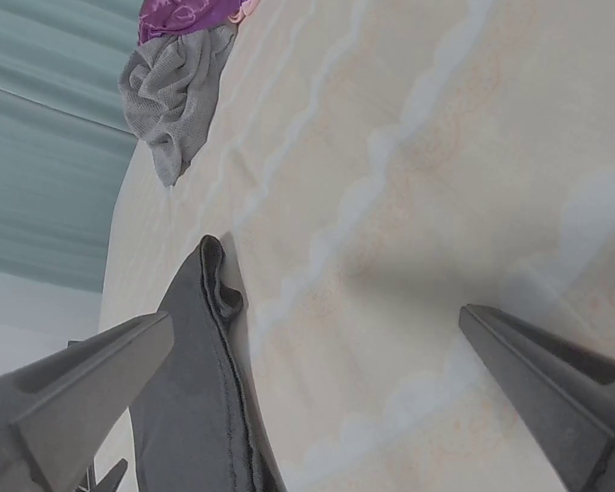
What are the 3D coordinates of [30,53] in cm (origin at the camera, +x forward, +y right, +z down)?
(98.0, -135.6, -82.2)

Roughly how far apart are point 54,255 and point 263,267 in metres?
2.60

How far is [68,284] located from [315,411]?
293.1cm

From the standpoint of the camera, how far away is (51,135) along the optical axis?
1.34 meters

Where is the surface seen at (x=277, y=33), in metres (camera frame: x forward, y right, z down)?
(0.235, -0.028, -0.188)

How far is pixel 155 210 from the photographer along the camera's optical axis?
0.49m

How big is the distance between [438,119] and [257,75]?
20.4cm

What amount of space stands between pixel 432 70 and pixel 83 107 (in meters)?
1.82

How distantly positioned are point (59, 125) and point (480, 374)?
6.445 ft

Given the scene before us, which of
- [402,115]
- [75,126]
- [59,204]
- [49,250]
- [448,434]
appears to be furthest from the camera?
[49,250]

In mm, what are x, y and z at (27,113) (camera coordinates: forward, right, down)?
(1190, -1501, -599)

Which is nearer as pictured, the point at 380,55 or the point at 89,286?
the point at 380,55

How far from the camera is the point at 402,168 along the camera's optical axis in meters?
0.12

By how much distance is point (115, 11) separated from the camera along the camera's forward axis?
3.289 ft

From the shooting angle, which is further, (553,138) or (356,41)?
(356,41)

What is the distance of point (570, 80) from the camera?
0.217ft

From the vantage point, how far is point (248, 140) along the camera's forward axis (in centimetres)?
23.7

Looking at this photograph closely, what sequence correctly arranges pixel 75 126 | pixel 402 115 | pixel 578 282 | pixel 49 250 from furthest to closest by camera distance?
1. pixel 49 250
2. pixel 75 126
3. pixel 402 115
4. pixel 578 282

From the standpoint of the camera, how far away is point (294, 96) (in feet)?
0.62

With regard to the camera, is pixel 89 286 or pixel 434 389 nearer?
pixel 434 389

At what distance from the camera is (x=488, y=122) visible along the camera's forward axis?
0.09 meters

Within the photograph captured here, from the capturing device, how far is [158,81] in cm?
31.0

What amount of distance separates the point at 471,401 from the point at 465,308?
0.03 m
